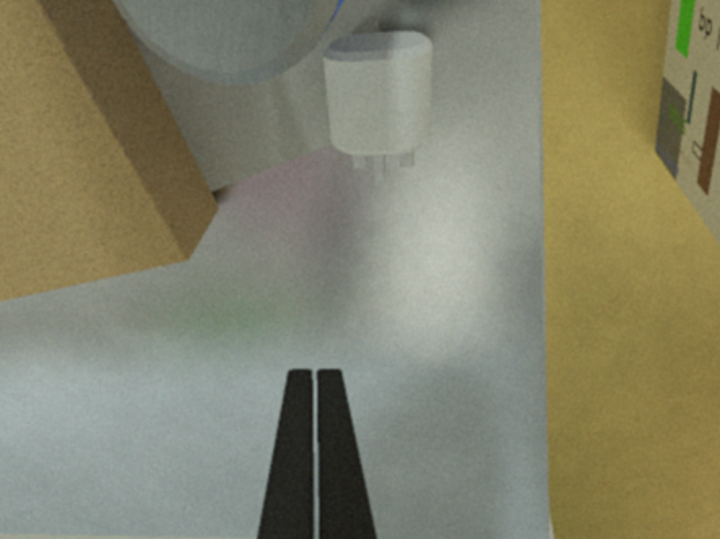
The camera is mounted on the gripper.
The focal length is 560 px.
**Question:** How much distance separates the camera from the point at (70, 523)?
A: 55cm
B: 77cm
C: 39cm
D: 108cm
**Answer:** A

**Question:** How much distance lies between the point at (358, 114) and the point at (571, 25), point to point?
A: 47cm
B: 29cm
C: 78cm
**Answer:** C

**Question:** Depth ordering question: the point at (699, 41) in front of the plug at (379, 96) relative to the camera?
A: No
B: Yes
**Answer:** A

**Question:** What distance separates the point at (654, 448) from the camera?
A: 142cm
B: 73cm
**Answer:** A

